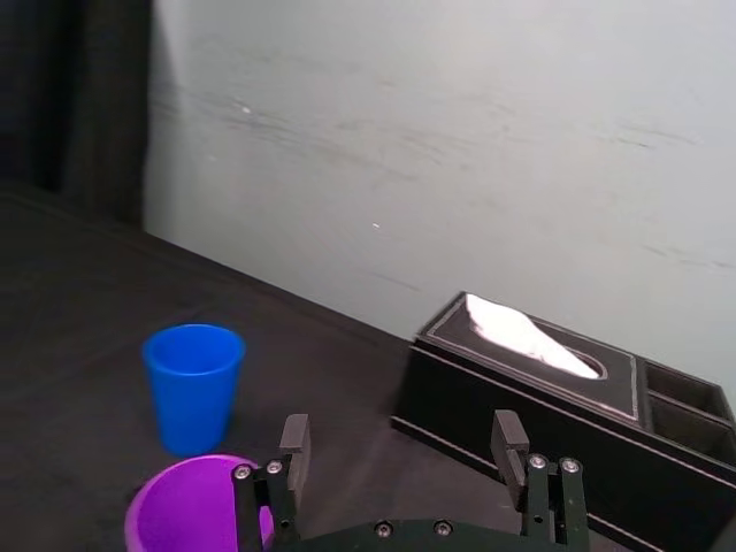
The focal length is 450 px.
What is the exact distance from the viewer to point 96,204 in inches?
36.39

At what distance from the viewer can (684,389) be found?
38.2 centimetres

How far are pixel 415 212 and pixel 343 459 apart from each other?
0.489 m

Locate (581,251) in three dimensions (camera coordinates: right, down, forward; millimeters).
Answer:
(304, -47, 655)

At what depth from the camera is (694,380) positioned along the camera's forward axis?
0.380 metres

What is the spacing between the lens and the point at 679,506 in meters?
0.298

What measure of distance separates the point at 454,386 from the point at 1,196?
77.5 centimetres

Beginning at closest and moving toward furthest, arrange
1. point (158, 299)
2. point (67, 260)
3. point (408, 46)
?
point (158, 299) < point (67, 260) < point (408, 46)

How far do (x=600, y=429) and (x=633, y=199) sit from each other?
41.5cm

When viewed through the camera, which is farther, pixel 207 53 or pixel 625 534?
pixel 207 53

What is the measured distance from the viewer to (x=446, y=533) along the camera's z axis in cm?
11.8

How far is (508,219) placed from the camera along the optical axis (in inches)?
27.23

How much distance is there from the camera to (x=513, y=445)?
160 mm

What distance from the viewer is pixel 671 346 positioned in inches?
25.00

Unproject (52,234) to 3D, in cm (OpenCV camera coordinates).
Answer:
(-44.6, -6.9, 62.6)

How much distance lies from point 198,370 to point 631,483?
326 mm

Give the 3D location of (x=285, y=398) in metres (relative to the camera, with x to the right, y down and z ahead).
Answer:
(-0.078, 0.104, 0.407)

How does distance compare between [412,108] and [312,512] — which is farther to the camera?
[412,108]

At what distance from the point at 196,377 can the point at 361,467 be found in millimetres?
147

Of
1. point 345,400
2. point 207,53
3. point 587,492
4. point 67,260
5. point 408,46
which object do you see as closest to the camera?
point 587,492

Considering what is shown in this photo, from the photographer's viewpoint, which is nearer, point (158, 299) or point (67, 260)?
point (158, 299)

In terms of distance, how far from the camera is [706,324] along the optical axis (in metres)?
0.608

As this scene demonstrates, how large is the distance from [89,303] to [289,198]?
453 mm
